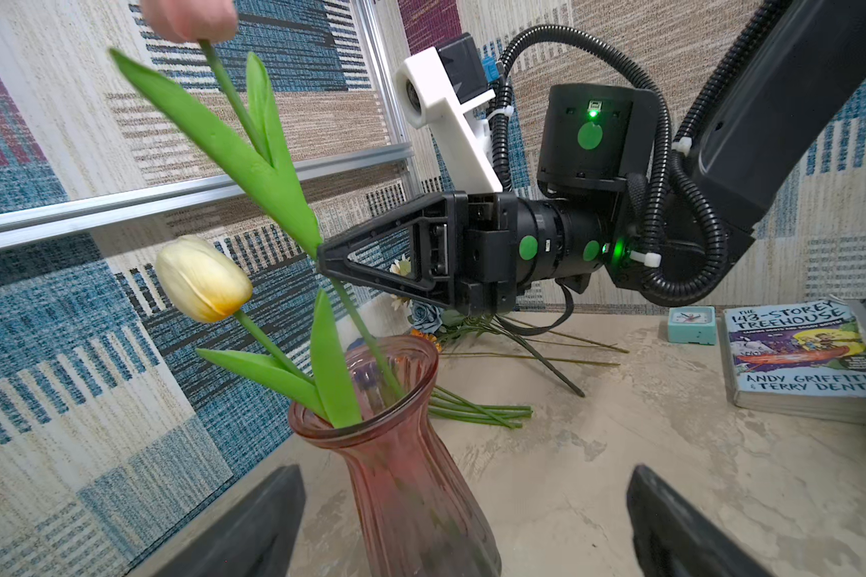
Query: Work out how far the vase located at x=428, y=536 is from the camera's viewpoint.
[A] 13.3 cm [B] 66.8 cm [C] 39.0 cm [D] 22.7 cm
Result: D
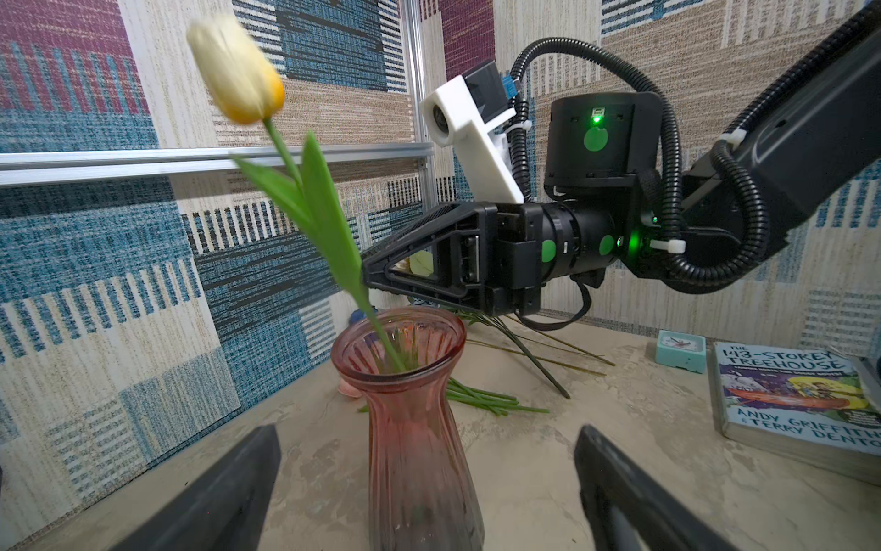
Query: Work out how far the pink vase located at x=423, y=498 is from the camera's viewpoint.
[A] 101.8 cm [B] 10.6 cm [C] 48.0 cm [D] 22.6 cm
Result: D
